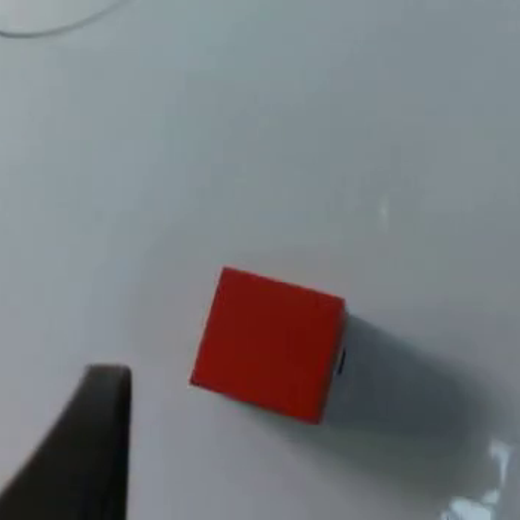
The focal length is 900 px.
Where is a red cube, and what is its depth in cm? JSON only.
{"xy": [271, 342], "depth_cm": 35.0}
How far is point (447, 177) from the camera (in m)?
0.40
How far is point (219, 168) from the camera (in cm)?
43.1
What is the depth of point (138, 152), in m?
0.45
